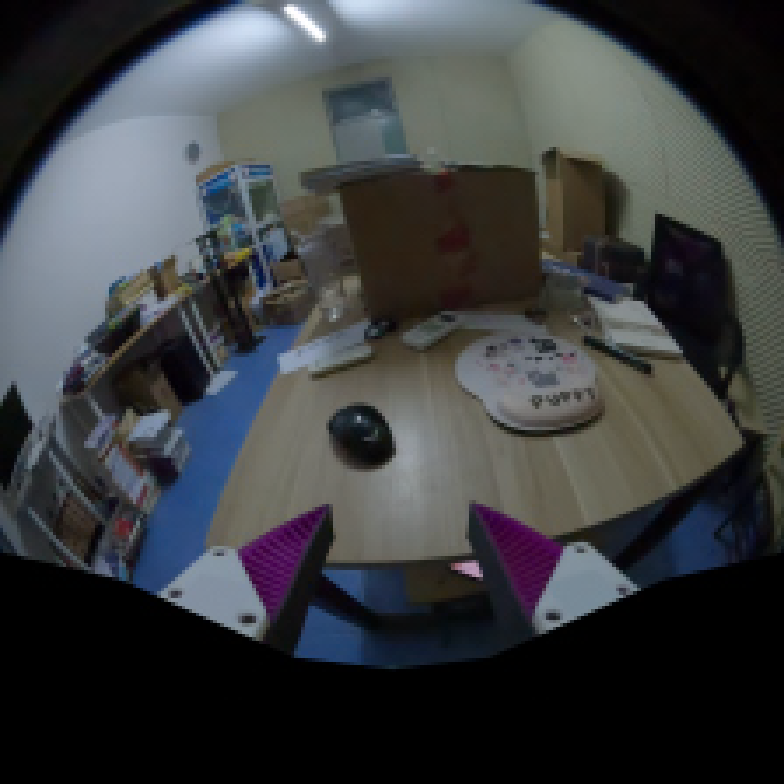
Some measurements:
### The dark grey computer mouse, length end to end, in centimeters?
8.9

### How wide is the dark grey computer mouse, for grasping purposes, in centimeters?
5.9

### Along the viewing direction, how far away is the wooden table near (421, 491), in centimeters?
31.0

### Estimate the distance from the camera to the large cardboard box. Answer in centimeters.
54.9

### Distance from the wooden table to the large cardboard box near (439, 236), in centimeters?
48.1

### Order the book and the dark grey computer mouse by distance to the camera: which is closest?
dark grey computer mouse

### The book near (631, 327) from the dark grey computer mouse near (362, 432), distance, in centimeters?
55.0

